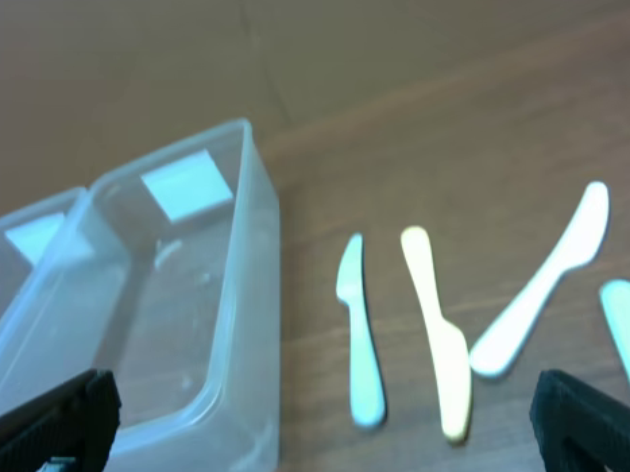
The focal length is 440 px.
### Please identify which of the point at x=462, y=232 and the point at x=208, y=68 is nearest the camera.
A) the point at x=462, y=232
B) the point at x=208, y=68
A

### How far from the point at x=363, y=429 is the point at x=383, y=132?
A) 16.8 centimeters
B) 34.7 centimeters
B

### Find the distance between the point at x=208, y=68 and the point at x=417, y=259.
A) 28.1 centimeters
B) 39.3 centimeters
B

### Which is closest to the camera between the point at x=363, y=429 and the point at x=390, y=28?
A) the point at x=390, y=28
B) the point at x=363, y=429
B

### How far is the point at x=462, y=232 located from the point at x=560, y=293?
A) 1.5 centimeters
B) 5.0 centimeters
C) 9.1 centimeters
D) 2.8 centimeters
C

### Compute the depth of the point at x=560, y=293 in camera coordinates.
A) 28.1 centimeters
B) 44.9 centimeters
C) 17.6 centimeters
A

